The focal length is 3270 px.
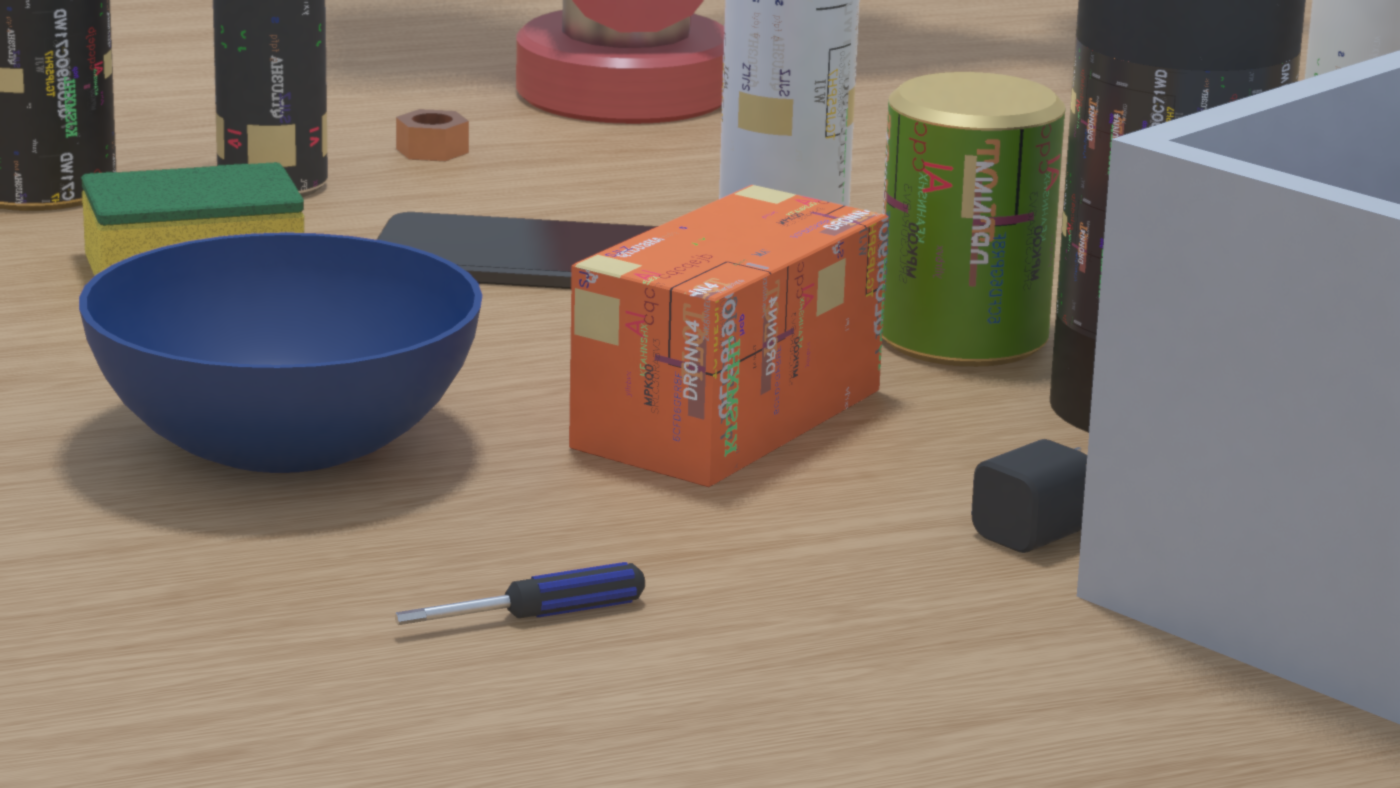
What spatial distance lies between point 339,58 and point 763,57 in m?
0.40

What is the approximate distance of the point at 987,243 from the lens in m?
1.36

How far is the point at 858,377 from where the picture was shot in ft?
4.37

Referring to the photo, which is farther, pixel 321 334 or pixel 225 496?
pixel 321 334

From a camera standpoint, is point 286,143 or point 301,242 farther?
point 286,143

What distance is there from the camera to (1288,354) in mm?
1075

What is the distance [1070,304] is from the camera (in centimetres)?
130.9

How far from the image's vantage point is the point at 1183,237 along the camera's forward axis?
43.08 inches

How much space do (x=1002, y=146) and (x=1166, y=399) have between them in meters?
0.25

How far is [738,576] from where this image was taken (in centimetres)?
117.5

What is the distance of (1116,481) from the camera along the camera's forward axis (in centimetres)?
114.1

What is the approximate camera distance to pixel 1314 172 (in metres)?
1.18

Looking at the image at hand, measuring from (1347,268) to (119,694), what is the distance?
0.42 m

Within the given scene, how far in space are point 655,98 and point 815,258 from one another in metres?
0.43

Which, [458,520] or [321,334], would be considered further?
[321,334]

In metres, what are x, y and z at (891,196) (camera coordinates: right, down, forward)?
(0.080, -0.083, 1.374)

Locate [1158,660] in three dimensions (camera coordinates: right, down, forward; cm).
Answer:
(15.7, 9.1, 112.0)

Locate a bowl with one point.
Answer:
(281, 324)

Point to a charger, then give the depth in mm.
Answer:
[1030, 495], 1189 mm
